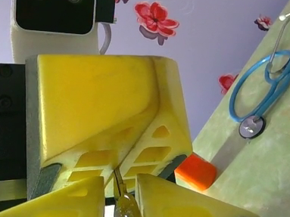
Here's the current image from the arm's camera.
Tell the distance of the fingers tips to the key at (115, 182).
About 0.4 cm.
